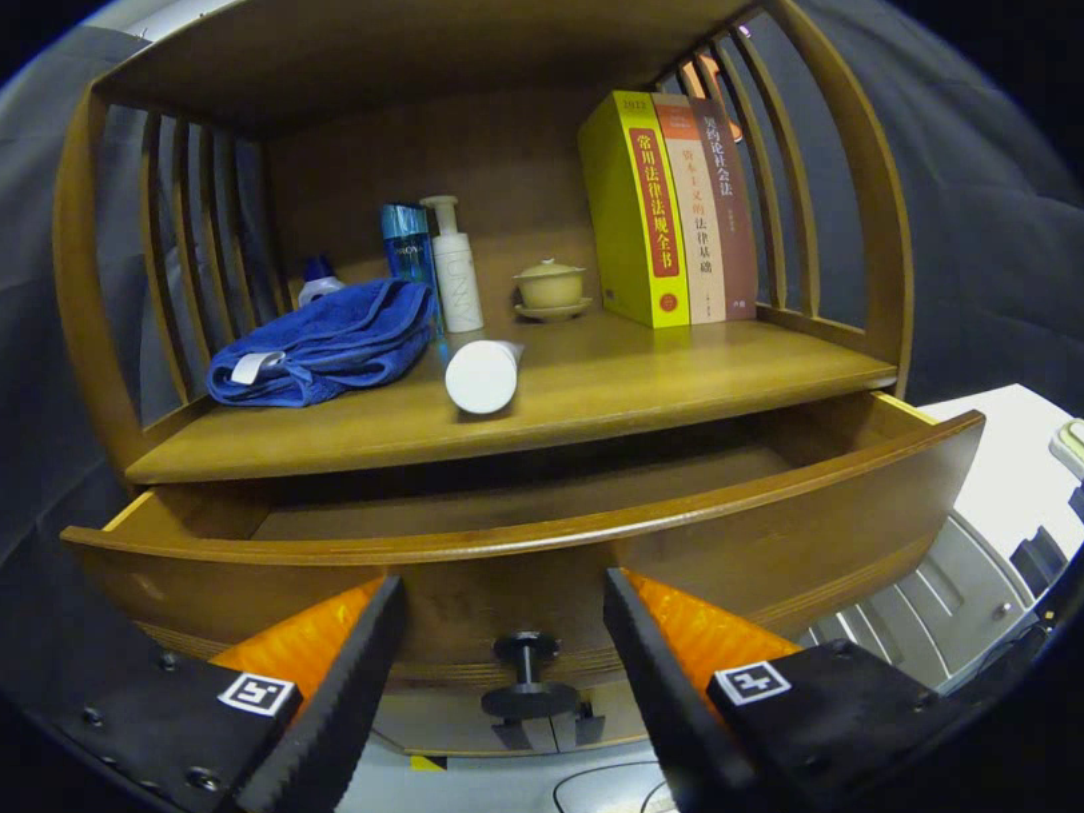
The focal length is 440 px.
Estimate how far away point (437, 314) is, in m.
0.51
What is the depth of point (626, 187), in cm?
36.5
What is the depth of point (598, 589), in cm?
14.4
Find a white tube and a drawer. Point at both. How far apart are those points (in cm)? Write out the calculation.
White tube: at (483, 374), depth ≈ 23.3 cm
Drawer: at (544, 539), depth ≈ 13.7 cm
Difference in the image plane ≈ 7.4 cm
Depth difference = 23.3 - 13.7 = 9.6 cm
Distance = sqrt(difference in the image plane^2 + depth difference^2) = sqrt(7.4^2 + 9.6^2) = 12.1 cm
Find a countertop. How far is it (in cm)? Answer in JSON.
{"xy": [650, 387], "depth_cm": 25.2}
